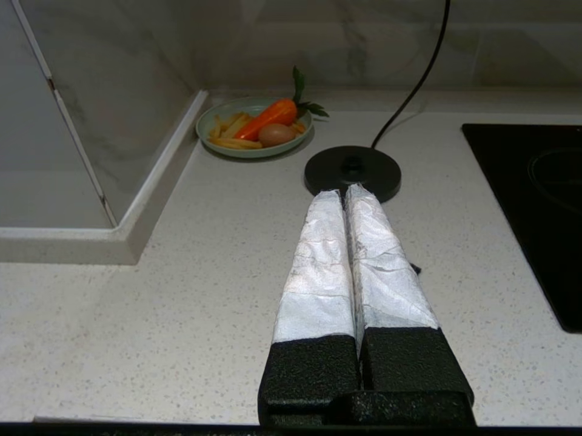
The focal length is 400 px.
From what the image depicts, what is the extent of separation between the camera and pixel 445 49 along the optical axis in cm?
67.9

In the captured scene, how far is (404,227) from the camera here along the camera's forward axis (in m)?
0.501

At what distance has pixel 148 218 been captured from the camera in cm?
50.6

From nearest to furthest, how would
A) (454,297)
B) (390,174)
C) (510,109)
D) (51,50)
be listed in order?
(51,50)
(454,297)
(390,174)
(510,109)

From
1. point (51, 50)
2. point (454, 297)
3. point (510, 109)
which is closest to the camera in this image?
point (51, 50)

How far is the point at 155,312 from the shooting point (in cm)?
41.5

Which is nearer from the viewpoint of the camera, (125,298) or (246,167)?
(125,298)

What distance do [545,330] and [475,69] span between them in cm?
50.0

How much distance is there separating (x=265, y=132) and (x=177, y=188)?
0.536 ft

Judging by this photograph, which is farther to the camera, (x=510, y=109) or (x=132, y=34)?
(x=510, y=109)

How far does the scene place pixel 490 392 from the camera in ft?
1.102

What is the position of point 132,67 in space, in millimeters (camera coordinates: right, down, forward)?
(-191, -182, 487)

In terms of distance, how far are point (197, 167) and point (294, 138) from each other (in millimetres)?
159

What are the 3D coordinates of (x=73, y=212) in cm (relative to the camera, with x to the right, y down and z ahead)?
(-23.6, -0.6, 43.8)

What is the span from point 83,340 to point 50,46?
0.269 m

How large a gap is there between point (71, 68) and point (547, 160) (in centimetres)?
63.9

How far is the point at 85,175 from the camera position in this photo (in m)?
0.406

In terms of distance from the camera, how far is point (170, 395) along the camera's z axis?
346mm

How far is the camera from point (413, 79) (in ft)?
2.347

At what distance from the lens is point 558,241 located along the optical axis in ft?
1.518

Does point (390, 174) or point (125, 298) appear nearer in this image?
point (125, 298)

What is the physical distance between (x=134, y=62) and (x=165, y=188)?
164 millimetres

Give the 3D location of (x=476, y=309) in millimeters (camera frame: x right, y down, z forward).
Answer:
(194, 96, 402)
